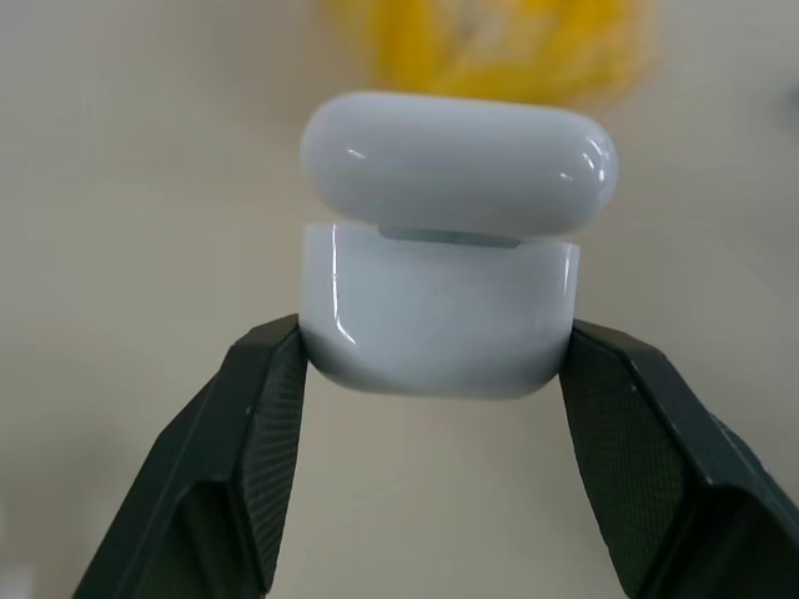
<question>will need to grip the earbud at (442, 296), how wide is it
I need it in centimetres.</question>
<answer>It measures about 4.9 cm.</answer>
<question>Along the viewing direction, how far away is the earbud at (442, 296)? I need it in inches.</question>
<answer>Depth: 3.4 in.</answer>
